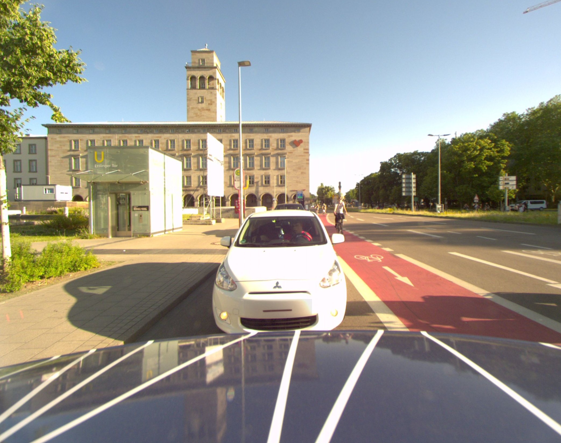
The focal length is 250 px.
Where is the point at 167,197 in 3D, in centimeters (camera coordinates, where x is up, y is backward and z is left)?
(129, -1346, 592)

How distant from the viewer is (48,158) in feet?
205

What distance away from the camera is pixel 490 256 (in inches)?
269

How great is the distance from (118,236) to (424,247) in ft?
44.4

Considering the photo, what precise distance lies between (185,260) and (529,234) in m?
14.4

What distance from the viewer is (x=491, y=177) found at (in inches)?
2255

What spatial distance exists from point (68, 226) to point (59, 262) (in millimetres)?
11438

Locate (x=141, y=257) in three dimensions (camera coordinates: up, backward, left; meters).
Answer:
(-1.08, -8.07, 4.29)

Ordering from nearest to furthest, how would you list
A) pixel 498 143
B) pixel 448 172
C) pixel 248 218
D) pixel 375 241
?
pixel 375 241, pixel 248 218, pixel 498 143, pixel 448 172

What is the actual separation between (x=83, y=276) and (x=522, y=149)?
3065 inches

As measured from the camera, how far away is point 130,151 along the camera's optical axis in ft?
38.2

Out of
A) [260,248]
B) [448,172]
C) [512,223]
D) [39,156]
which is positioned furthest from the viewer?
[39,156]

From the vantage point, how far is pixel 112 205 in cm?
1218

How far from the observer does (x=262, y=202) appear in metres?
56.5

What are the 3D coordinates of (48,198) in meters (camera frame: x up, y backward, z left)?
(4.30, -47.44, 41.60)

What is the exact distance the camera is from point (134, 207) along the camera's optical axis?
11.8 m

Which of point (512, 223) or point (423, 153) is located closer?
point (512, 223)

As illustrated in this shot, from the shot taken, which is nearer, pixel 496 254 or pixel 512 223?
pixel 496 254

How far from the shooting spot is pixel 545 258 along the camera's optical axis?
20.6ft

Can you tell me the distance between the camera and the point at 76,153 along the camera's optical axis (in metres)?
58.0

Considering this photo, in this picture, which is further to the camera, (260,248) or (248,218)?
(248,218)

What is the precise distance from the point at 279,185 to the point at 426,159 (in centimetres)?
4557

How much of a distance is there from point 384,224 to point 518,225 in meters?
7.53
